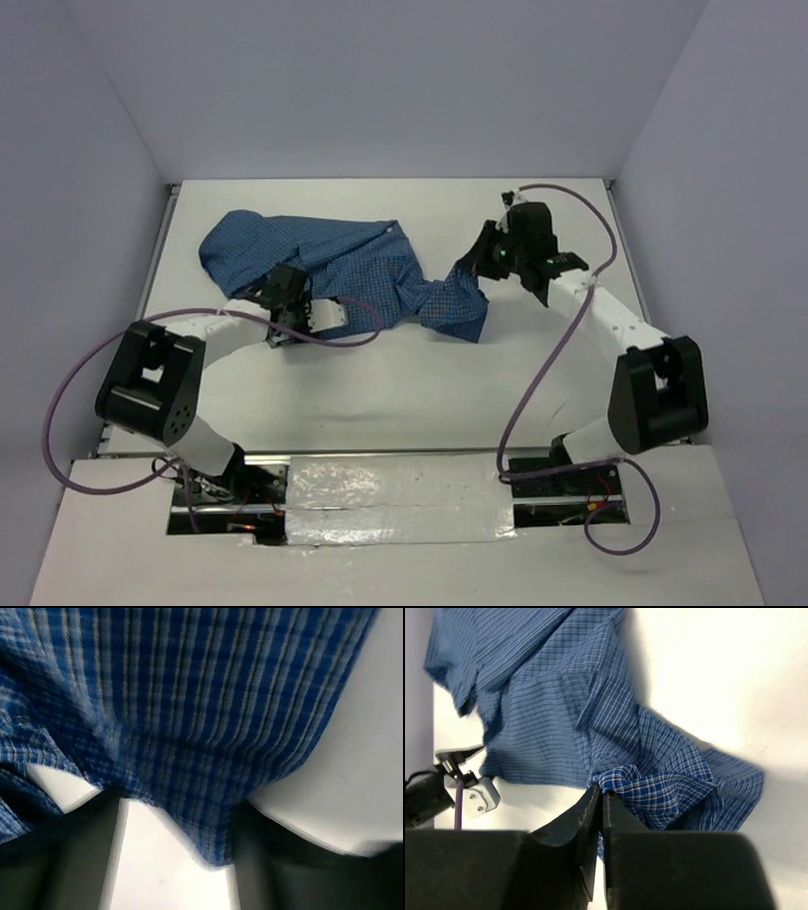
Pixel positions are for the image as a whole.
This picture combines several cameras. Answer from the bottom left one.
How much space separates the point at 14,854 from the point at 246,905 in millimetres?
59

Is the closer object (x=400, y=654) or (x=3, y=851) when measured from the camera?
(x=3, y=851)

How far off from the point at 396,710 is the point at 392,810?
0.144 feet

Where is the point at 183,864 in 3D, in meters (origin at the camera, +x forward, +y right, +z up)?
(0.215, -0.012, -0.069)

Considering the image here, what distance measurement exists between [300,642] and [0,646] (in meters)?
0.124

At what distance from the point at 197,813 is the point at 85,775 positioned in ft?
0.246

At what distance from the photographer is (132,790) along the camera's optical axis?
174 mm

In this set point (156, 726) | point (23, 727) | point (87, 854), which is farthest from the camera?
point (23, 727)

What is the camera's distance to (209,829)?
0.133 m

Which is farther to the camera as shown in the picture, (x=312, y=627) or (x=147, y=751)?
(x=147, y=751)

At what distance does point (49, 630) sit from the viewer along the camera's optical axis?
9.3 cm

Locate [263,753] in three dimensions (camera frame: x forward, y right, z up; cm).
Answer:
(11.6, 2.2, 0.2)

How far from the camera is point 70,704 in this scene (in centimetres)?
15.5

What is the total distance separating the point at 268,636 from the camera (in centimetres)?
9.3

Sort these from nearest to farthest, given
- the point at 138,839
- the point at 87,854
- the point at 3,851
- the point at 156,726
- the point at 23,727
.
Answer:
the point at 3,851
the point at 87,854
the point at 156,726
the point at 23,727
the point at 138,839

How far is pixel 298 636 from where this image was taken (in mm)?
92

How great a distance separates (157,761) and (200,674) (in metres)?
0.037

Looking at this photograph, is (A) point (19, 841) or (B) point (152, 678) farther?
(B) point (152, 678)

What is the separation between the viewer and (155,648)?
9.6 centimetres

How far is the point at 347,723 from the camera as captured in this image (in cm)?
10.9

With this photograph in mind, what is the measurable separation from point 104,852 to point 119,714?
4.7 centimetres

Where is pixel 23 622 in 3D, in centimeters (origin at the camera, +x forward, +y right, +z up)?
(9.3, -5.3, 4.1)

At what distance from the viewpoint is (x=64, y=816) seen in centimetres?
9.8
